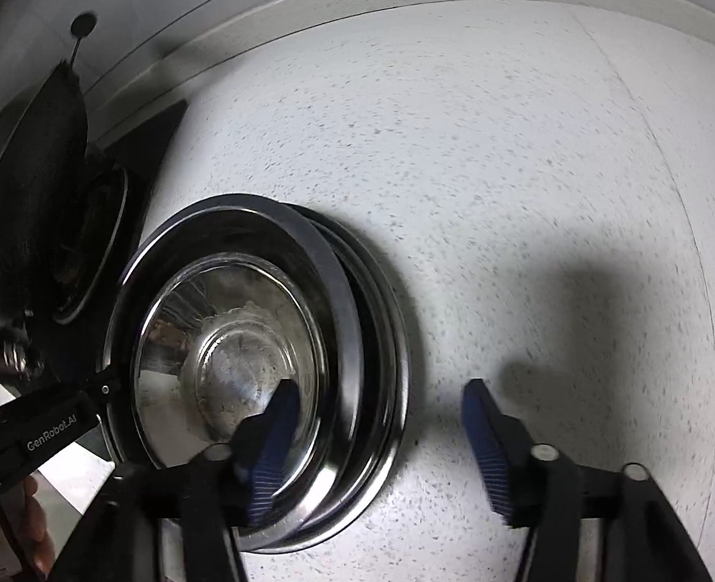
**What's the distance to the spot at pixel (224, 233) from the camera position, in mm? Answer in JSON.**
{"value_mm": 165}

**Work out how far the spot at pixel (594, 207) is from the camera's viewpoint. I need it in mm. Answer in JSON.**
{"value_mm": 153}

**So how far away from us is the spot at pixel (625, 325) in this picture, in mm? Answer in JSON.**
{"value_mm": 131}

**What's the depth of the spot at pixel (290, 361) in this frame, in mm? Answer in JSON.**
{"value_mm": 161}

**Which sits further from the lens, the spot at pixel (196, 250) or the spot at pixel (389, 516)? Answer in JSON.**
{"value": "spot at pixel (196, 250)"}

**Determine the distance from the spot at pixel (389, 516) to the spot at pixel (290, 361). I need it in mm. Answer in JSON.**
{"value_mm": 95}

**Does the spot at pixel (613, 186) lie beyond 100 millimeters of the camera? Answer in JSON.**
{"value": true}

